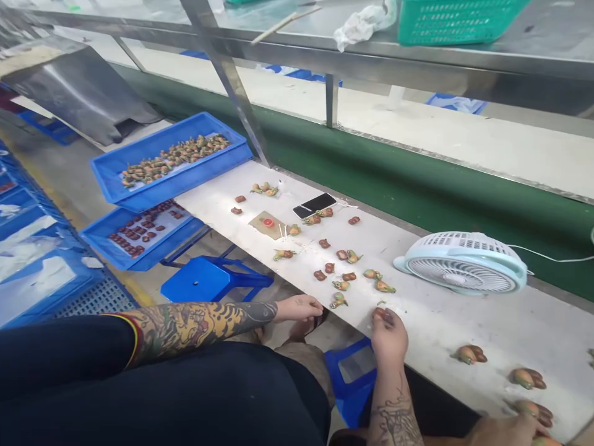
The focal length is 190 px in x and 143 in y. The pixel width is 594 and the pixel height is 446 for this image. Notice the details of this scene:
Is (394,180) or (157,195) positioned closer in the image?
(394,180)

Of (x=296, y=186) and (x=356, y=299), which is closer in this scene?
(x=356, y=299)

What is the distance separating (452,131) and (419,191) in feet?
1.645

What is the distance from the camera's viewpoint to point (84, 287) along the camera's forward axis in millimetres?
1664

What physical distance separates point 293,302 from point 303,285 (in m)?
0.162

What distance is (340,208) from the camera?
685 mm

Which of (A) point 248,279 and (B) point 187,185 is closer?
(B) point 187,185

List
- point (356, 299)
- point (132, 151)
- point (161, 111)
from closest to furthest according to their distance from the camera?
point (356, 299)
point (132, 151)
point (161, 111)

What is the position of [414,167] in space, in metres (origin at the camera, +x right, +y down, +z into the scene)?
(0.435, -0.268, 0.698)

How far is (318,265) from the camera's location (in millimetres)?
596

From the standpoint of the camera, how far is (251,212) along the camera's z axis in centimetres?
74.8

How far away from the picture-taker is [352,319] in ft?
1.666

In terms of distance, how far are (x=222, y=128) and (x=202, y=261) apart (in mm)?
863

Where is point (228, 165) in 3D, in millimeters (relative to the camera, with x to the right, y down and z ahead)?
(-297, -330, 865)

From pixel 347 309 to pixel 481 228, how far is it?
1.797 ft

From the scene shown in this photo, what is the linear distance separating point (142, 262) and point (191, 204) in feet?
1.477

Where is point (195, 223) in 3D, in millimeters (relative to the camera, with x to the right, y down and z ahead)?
(-517, 2, 1015)

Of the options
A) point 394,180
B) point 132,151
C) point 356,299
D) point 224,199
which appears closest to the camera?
point 356,299

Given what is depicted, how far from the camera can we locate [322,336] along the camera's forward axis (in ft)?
3.673

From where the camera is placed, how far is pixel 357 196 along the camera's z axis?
0.721 m

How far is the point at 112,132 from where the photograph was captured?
1.124 meters

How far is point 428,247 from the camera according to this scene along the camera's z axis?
0.426 metres

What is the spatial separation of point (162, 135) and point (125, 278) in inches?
63.06
